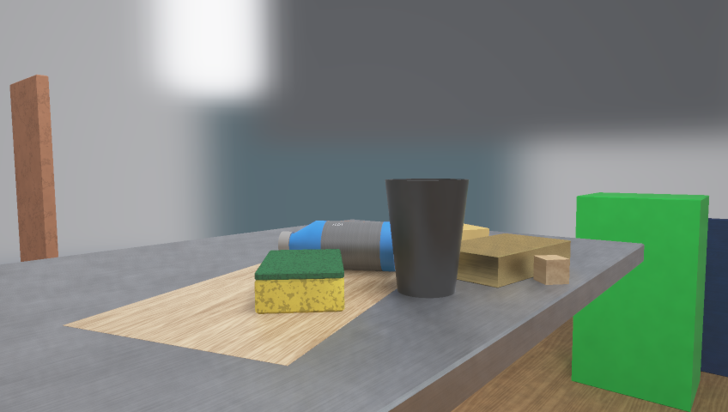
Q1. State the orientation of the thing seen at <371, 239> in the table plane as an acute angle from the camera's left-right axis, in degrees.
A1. 12

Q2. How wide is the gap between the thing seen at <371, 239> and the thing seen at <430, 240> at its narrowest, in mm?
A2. 36

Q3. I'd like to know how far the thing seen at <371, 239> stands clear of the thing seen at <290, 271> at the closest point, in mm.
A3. 30

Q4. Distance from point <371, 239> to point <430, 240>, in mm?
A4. 116

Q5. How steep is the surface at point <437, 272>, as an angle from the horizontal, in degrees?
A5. 84

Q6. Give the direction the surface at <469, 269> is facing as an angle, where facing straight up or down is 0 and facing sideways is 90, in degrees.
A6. 90

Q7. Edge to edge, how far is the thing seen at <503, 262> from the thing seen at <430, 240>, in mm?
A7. 27

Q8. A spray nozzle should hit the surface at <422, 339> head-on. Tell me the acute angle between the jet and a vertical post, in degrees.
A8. 0

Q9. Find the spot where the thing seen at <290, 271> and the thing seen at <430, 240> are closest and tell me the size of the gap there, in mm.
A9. 50

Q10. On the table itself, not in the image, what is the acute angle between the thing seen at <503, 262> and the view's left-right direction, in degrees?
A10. 42

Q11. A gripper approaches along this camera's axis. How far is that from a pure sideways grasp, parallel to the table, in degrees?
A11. 4

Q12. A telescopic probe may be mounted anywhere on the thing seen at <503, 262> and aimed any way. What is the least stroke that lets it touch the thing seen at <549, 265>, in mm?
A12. 4

